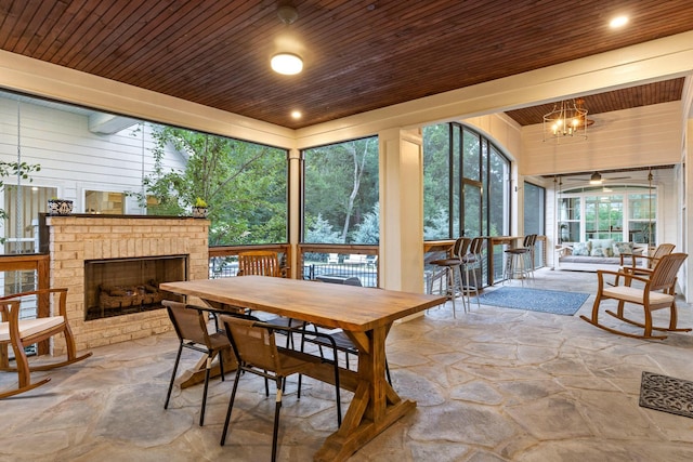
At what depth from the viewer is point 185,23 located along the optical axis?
2875 millimetres

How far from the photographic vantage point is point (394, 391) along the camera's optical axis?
258 cm

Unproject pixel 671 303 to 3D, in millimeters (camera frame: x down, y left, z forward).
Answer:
(784, -3516, 4031)

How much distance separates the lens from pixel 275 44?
10.6 ft

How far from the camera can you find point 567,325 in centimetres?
449

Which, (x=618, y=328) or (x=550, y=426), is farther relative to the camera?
(x=618, y=328)

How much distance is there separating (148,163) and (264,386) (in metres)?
3.17

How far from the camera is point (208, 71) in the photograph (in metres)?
3.78

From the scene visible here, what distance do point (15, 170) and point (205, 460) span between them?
345 cm

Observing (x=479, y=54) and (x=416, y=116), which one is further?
(x=416, y=116)

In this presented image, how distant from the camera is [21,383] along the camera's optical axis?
2713mm

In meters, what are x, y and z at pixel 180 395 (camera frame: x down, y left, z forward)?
(1.18, 1.19, 2.68)

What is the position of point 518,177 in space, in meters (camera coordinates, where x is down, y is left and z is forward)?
(-1.23, -3.99, 8.68)

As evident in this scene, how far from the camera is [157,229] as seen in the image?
4254 mm

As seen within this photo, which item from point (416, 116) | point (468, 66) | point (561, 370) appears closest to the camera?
point (561, 370)

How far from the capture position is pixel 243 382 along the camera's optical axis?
9.63 ft

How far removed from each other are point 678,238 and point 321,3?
8.89 m

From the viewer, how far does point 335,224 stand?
5.81 m

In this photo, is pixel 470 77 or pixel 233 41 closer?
pixel 233 41

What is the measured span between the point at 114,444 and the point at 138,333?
87.9 inches

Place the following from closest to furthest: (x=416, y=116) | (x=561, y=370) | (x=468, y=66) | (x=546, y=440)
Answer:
1. (x=546, y=440)
2. (x=561, y=370)
3. (x=468, y=66)
4. (x=416, y=116)

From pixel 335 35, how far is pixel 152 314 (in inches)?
138

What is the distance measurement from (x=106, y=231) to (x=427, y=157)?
4288mm
